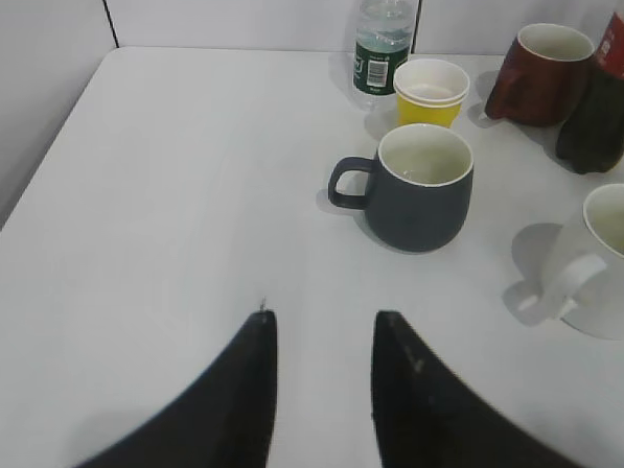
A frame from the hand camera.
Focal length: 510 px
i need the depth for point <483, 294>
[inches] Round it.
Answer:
17in
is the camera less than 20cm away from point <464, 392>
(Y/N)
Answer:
Y
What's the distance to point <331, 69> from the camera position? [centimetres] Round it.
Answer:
64cm
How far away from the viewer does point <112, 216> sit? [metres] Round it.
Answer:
0.47m
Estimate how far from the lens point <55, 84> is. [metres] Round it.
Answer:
0.58m
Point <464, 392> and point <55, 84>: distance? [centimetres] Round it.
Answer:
62cm
